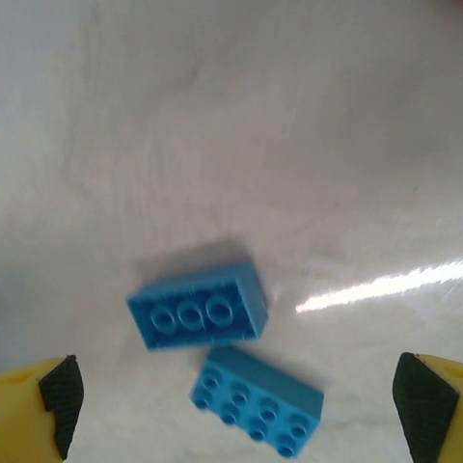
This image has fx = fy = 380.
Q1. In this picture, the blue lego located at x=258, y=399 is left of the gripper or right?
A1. right

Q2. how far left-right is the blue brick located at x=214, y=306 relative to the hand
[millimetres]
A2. 9 mm left

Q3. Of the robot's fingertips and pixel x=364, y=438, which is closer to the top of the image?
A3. the robot's fingertips

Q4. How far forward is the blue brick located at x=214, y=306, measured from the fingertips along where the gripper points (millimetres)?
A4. 77 mm

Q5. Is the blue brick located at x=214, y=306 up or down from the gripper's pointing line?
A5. down

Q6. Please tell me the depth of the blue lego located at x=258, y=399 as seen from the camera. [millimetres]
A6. 189 mm

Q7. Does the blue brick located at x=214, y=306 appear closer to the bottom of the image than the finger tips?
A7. no

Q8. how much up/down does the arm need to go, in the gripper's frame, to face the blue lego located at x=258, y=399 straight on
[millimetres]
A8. 86 mm down

